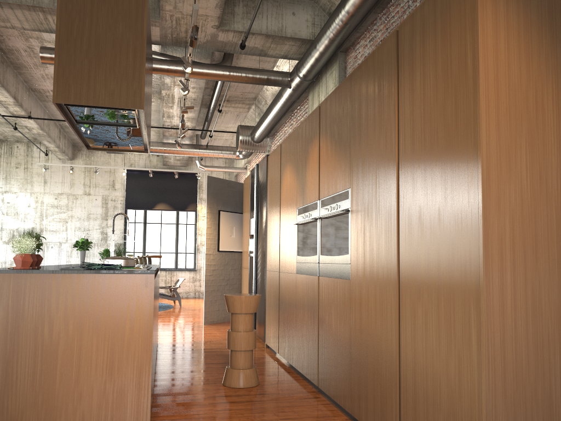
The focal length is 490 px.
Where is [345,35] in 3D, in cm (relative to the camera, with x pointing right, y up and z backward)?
(82, 241, -614)

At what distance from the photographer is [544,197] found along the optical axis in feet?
8.35

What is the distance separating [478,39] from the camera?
2525 mm

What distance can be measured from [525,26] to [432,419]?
225 cm

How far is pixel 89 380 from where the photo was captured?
3510 mm

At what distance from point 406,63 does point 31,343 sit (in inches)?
128

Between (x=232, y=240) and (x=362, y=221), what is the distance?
711cm

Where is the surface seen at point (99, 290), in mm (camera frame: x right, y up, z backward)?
(-1330, -470, -3567)

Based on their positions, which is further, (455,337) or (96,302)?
(96,302)

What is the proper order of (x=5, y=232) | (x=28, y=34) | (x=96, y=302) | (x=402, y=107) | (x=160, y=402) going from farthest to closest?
(x=5, y=232), (x=28, y=34), (x=160, y=402), (x=96, y=302), (x=402, y=107)

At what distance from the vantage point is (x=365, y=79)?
13.0 feet

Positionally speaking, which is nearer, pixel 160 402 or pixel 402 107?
pixel 402 107

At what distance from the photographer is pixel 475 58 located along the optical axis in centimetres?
254

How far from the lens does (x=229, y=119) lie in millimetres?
13604

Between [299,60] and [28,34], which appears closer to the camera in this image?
[299,60]

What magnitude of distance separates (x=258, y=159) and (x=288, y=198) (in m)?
7.27

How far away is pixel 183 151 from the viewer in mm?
13259

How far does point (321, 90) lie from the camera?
25.4ft

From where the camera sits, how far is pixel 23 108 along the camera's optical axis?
10.9 metres

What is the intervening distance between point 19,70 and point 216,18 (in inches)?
229

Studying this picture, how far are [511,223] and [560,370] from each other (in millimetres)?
798

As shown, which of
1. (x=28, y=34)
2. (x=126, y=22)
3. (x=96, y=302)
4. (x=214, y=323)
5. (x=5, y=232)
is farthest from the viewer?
(x=5, y=232)

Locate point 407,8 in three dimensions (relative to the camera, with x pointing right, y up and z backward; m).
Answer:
(1.36, 2.33, -5.19)
